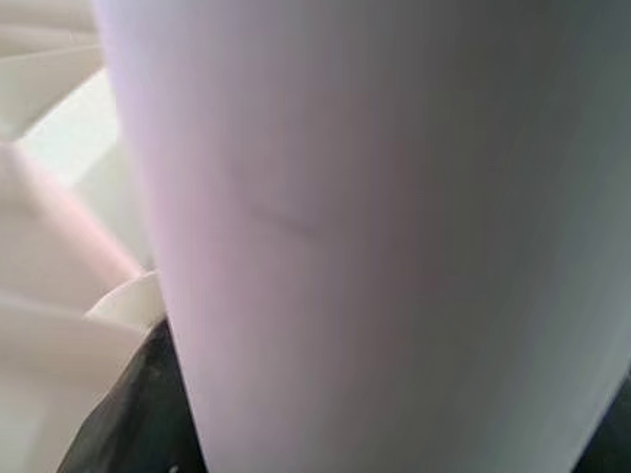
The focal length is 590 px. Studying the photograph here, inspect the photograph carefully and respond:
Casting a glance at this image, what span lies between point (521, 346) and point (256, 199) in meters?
0.027

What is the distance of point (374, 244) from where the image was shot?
0.047 metres

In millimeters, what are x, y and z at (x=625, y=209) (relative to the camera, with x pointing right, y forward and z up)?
(25, 47, 2)

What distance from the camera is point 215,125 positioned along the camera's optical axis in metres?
0.047

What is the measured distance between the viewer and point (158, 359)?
0.068 m

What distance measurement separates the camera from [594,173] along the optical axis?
0.044 m

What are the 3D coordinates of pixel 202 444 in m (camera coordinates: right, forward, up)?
(-0.012, 0.061, -0.022)

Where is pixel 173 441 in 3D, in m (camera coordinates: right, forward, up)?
(-0.015, 0.060, -0.021)

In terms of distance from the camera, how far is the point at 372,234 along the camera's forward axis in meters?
0.047

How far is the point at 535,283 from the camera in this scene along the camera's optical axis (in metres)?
0.049

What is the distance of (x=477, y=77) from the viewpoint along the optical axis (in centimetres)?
4.0

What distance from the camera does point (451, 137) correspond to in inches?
1.66

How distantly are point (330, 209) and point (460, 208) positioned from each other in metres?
0.010

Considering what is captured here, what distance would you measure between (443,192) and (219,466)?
0.120 ft

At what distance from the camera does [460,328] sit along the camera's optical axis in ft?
0.166
